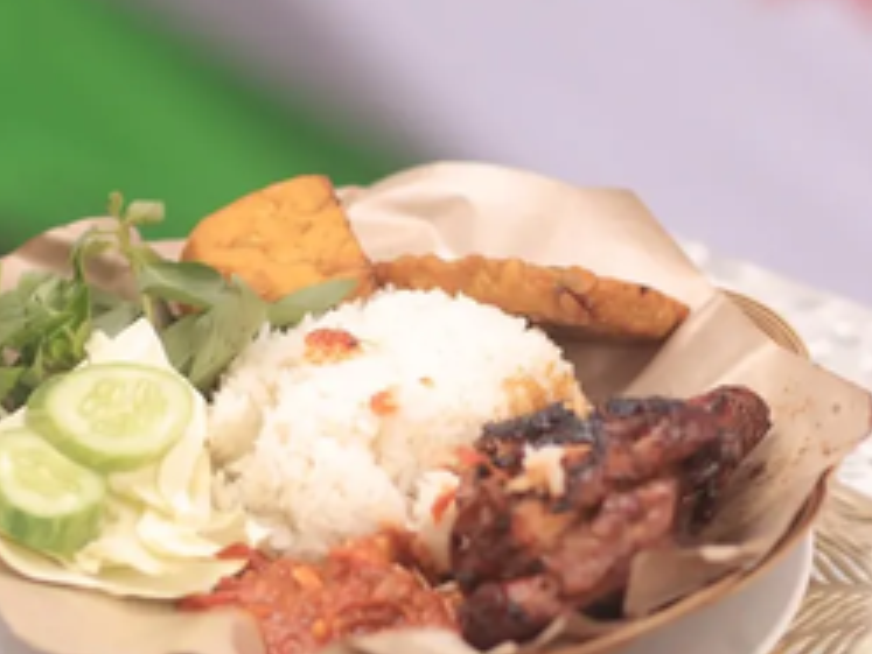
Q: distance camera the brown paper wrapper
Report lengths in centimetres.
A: 91 centimetres.
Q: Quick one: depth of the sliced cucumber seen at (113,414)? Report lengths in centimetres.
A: 82 centimetres.
